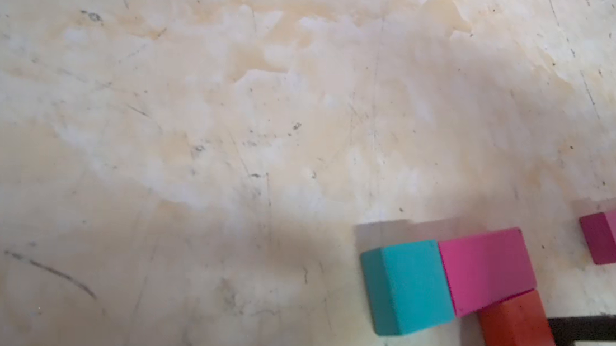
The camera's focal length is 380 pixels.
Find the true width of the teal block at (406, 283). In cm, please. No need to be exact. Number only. 3
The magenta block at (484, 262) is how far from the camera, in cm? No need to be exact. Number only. 16
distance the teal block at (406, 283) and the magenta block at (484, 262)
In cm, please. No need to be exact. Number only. 5
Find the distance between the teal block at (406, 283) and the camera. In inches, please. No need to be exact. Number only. 5
